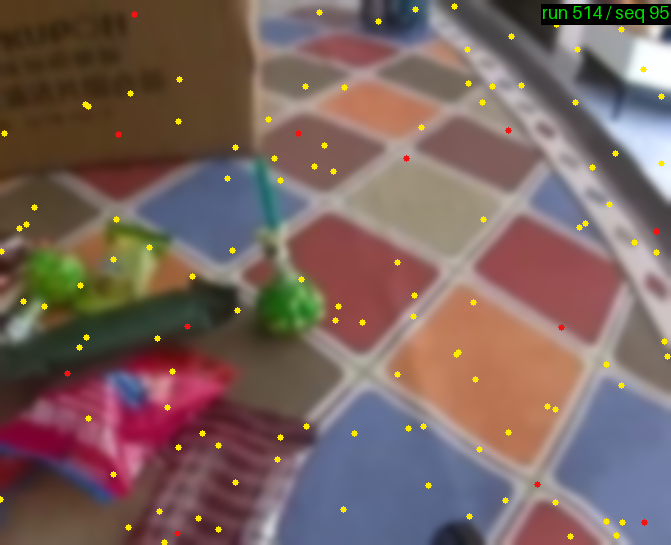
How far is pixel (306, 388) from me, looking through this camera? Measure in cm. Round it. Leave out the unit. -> 21
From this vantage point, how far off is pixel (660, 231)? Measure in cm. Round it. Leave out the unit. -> 31
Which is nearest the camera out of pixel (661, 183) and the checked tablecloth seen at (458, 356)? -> checked tablecloth seen at (458, 356)
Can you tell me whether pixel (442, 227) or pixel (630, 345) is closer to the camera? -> pixel (630, 345)
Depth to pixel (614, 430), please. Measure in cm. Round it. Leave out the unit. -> 21
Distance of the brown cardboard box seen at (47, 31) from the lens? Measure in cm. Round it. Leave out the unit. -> 25
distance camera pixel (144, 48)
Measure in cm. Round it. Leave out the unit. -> 27
